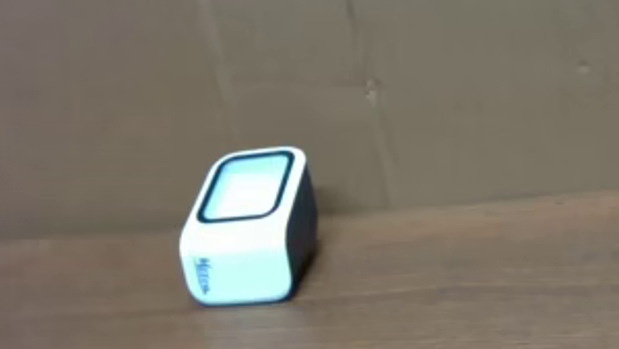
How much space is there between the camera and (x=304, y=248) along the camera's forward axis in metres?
0.583

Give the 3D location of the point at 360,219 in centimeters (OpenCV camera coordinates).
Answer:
(5.2, 4.5, 65.8)

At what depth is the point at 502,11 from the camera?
56.8 cm

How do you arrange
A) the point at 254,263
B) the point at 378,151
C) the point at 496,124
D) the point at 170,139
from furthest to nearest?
the point at 170,139 > the point at 378,151 > the point at 496,124 > the point at 254,263

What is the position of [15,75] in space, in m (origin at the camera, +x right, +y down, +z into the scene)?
(-0.297, -0.101, 0.759)

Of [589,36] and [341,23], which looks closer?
[589,36]

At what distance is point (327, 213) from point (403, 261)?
0.153 meters

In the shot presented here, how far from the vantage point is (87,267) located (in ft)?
2.311

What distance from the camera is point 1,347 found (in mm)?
585

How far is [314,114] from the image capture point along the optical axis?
66.2 cm

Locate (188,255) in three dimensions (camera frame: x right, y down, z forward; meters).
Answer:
(-0.092, 0.064, 0.551)

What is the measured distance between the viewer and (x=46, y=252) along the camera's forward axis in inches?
30.24

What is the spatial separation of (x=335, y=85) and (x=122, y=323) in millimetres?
279

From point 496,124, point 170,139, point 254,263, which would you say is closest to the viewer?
point 254,263

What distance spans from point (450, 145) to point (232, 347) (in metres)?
0.275

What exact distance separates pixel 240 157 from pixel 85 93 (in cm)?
21.5

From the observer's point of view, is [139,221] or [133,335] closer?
[133,335]

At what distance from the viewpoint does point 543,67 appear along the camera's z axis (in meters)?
0.571

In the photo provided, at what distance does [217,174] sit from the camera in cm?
60.9

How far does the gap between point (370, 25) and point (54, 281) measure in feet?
1.274

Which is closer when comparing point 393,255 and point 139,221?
point 393,255

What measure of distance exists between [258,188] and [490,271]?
0.204 metres

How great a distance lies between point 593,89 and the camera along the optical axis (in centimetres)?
56.3
